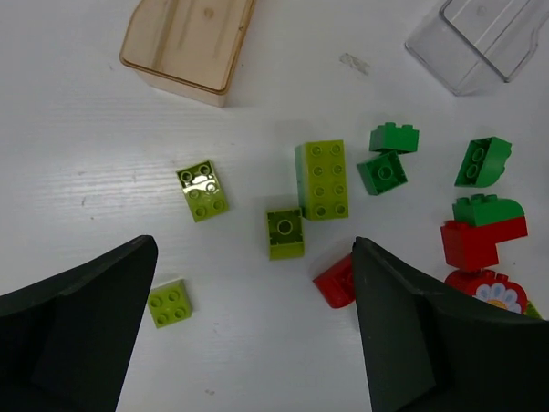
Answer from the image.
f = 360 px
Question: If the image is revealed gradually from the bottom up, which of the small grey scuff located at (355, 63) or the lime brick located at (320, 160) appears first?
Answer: the lime brick

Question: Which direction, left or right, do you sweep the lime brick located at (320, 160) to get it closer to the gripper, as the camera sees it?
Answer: left

